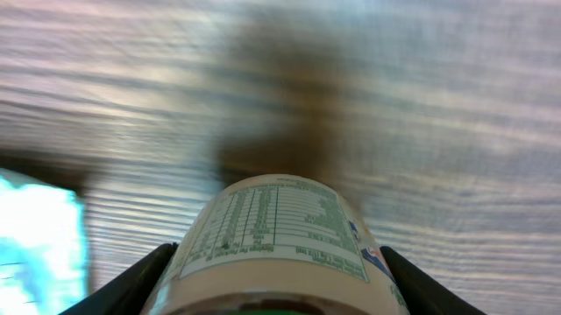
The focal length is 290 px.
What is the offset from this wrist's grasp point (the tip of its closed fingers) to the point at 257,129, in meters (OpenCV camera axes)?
(-0.008, -0.045, 0.016)

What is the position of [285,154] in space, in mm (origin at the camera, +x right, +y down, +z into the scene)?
(3, -1, 113)

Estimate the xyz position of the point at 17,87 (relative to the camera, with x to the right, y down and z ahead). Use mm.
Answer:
(-106, -28, 114)

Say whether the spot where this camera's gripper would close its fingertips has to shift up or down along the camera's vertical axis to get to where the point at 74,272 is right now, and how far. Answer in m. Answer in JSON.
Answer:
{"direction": "down", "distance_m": 0.019}

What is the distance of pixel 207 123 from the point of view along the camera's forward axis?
112 millimetres

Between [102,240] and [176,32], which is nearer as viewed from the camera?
[176,32]

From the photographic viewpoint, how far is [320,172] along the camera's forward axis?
0.114 m

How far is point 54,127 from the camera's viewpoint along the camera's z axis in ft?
0.388

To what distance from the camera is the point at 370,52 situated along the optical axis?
99 millimetres

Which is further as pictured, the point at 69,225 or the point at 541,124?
the point at 69,225

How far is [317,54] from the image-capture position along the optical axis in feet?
0.330

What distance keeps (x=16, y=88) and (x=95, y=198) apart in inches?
2.12

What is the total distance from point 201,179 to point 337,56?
7.3cm

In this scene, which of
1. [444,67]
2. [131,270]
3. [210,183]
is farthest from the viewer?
[210,183]

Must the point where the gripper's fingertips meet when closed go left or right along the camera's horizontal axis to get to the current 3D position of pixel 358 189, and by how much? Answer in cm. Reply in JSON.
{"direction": "right", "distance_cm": 3.3}

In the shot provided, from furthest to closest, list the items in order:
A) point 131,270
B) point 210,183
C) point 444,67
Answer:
point 210,183
point 444,67
point 131,270

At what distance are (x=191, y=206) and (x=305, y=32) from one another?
0.278 feet

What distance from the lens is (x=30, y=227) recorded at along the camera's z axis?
0.106 metres

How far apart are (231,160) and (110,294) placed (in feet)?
0.210

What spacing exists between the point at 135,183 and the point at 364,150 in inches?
3.84

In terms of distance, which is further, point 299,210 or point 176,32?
point 176,32

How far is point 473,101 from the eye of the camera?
10.1cm

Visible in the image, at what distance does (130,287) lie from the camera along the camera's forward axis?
65mm

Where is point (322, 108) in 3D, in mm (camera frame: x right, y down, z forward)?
(16, -18, 106)

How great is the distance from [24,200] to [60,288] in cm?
5.2

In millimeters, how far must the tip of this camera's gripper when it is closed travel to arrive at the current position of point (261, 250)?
31

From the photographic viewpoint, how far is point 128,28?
4.07 inches
